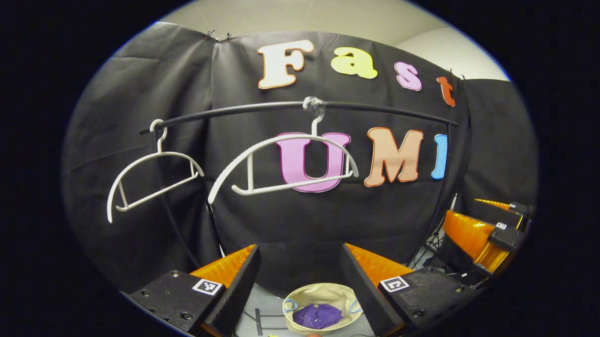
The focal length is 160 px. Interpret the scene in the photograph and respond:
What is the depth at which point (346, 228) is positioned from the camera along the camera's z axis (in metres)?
0.71

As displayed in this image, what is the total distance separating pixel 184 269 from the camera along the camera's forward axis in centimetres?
41.9

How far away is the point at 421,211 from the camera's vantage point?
2.131 feet

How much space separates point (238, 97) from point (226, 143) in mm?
241

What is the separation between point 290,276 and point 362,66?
1318 millimetres

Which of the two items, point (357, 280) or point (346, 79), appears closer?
point (357, 280)

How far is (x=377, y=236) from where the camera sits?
2.347 feet

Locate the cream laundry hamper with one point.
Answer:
(325, 293)

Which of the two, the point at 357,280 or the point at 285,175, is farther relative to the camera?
the point at 285,175

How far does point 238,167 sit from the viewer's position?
25.33 inches

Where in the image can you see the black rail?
(380, 109)

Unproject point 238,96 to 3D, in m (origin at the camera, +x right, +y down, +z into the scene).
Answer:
(-0.273, -0.370, 0.616)

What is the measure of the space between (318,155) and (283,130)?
187 millimetres

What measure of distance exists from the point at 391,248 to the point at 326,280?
45.2 centimetres

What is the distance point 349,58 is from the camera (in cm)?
57.3

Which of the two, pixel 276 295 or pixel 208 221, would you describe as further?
pixel 276 295

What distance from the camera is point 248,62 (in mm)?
590

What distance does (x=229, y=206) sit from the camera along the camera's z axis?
0.67 m

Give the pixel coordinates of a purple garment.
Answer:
[318,316]

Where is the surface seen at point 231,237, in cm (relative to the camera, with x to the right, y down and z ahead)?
(-35.1, 39.3, 69.6)
